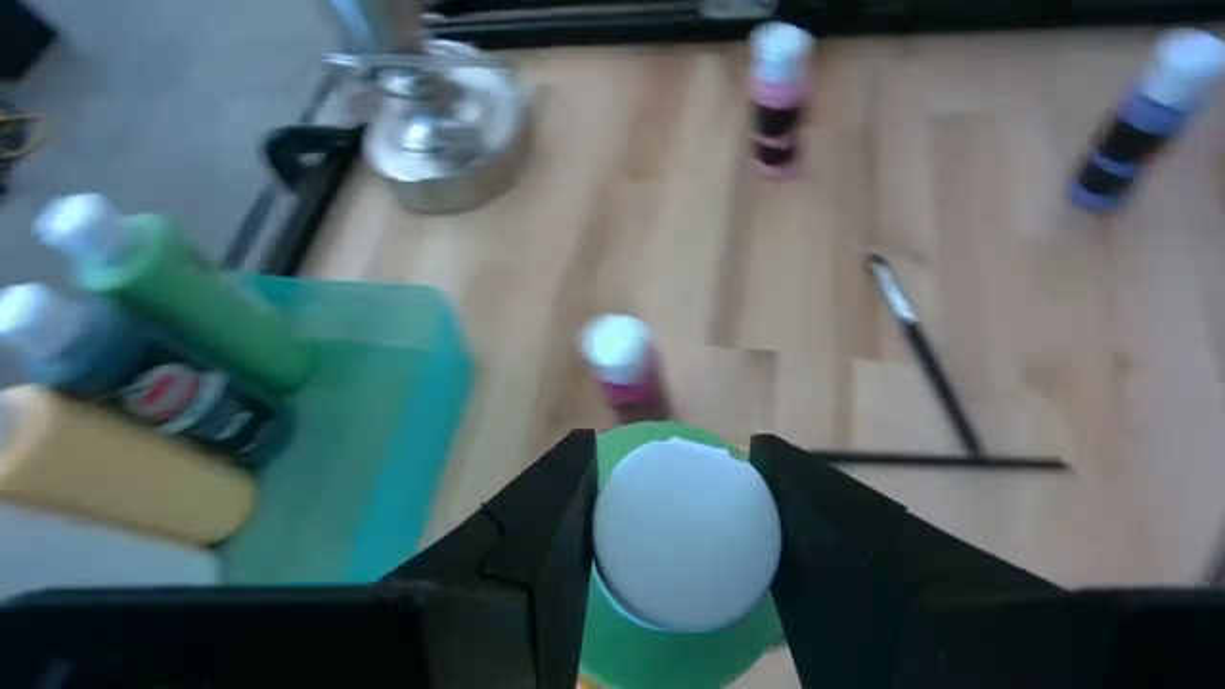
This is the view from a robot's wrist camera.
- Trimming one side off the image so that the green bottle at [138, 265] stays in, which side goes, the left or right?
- Right
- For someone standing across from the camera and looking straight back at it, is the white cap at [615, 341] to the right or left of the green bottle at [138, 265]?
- Left
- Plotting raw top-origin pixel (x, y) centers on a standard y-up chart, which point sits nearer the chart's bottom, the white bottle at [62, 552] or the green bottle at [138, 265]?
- The green bottle
